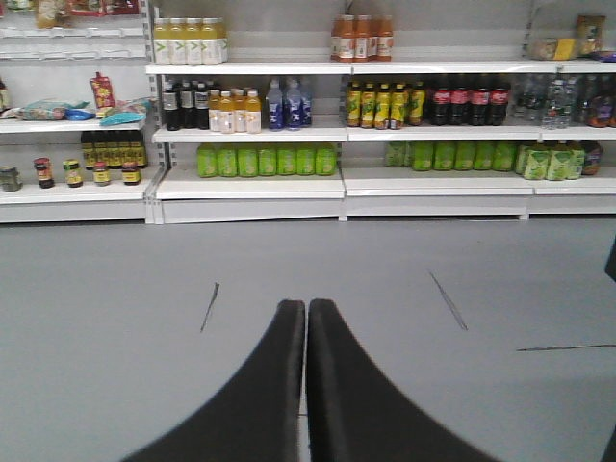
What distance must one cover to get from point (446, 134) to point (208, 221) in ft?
3.917

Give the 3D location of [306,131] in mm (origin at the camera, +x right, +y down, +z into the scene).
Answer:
(4, -389, 2178)

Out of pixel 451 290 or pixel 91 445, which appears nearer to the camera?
pixel 91 445

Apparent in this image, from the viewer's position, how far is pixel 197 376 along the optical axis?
1408mm

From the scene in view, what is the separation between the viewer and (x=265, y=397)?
0.078m

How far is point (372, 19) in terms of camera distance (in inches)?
79.87

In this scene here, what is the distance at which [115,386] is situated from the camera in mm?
1377

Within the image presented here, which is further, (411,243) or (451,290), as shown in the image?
(411,243)

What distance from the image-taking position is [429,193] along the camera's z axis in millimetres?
2221

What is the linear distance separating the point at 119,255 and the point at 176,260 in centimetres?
25.7

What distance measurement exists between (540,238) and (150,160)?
6.491 feet

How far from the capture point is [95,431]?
1.235 metres

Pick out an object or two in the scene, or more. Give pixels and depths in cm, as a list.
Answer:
- grey floor (116, 290): 181.9 cm
- bottles (265, 159): 241.7 cm

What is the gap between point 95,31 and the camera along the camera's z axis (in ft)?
7.668

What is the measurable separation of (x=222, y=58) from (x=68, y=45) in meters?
0.806

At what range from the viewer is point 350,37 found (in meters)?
2.013

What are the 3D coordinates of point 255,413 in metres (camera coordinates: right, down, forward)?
(-0.008, 0.030, 0.073)

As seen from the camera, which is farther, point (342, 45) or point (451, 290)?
point (342, 45)
